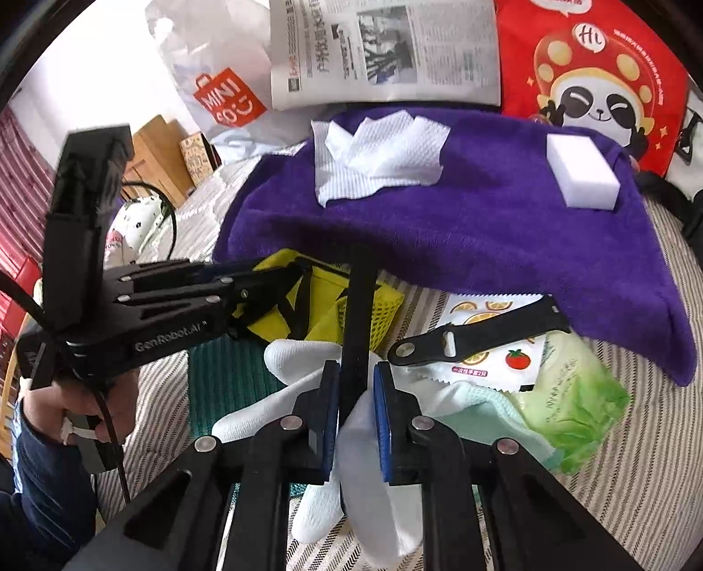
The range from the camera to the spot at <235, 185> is 35.0 centimeters.
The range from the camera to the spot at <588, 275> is 10.8 centimeters.
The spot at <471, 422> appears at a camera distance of 10.9 centimeters.
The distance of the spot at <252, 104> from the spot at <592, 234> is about 39.5 centimeters.
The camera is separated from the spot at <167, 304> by 11.0 centimeters.
